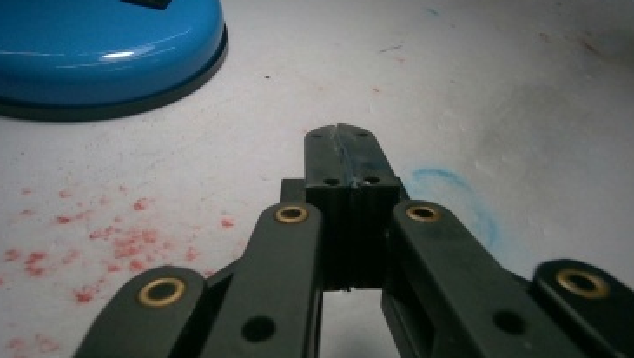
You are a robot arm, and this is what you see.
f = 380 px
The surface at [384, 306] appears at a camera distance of 8.7 cm.
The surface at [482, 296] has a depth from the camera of 5.6 cm.
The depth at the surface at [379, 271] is 9.2 cm.
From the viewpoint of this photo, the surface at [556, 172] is 20.8 cm away.
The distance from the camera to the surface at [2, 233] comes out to 12.4 cm.
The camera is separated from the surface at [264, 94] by 19.9 cm.
